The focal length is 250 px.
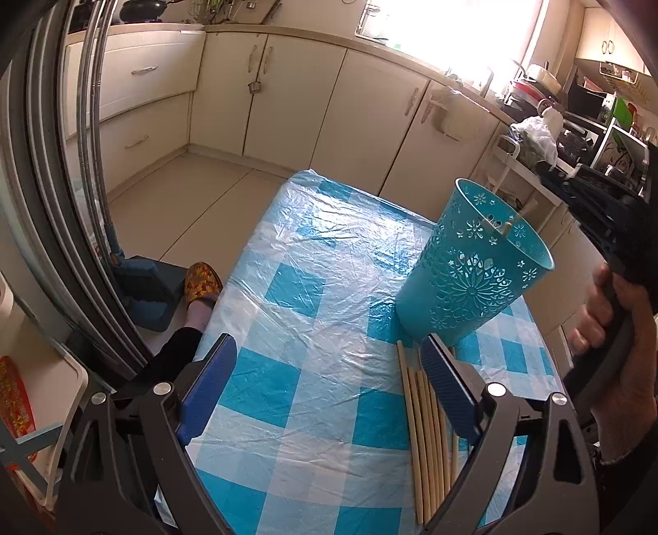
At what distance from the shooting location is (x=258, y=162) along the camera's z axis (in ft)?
3.98

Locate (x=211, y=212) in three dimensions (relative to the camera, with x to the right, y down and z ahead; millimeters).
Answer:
(-475, -228, 957)

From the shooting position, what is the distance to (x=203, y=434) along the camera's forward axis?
0.459ft

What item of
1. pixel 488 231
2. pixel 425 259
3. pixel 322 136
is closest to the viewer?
pixel 488 231

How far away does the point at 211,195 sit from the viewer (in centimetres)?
102.9

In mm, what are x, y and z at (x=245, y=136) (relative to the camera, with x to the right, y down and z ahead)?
(-412, -664, 1119)

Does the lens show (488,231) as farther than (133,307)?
No

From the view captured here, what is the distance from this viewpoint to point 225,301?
9.04 inches

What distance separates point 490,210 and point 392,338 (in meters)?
0.19

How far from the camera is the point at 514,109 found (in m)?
0.96

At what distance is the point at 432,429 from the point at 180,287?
0.70 metres

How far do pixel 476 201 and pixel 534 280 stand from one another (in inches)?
4.74

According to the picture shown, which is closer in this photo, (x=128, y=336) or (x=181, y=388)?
(x=181, y=388)

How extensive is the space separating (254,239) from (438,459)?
1.030 feet

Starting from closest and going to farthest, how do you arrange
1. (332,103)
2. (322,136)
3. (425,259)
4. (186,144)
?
(425,259) → (332,103) → (322,136) → (186,144)

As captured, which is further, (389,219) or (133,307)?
(133,307)

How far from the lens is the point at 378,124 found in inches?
38.19

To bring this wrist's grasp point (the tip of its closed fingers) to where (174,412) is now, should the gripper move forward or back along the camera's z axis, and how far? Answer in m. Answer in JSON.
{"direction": "back", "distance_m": 0.070}

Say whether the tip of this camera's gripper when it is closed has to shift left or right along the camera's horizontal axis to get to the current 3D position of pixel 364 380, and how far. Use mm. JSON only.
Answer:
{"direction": "right", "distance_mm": 35}

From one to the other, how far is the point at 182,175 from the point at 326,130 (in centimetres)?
74.9

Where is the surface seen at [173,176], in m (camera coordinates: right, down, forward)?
(-0.772, -0.460, 1.049)

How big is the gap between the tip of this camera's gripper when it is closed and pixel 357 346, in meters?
0.12

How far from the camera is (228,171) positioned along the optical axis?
3.898 ft

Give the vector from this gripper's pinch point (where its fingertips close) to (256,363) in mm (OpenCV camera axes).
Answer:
(-60, 46, 67)

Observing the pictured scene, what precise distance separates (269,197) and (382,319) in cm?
99.0

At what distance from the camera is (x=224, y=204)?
1014 mm

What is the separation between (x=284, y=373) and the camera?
0.656 feet
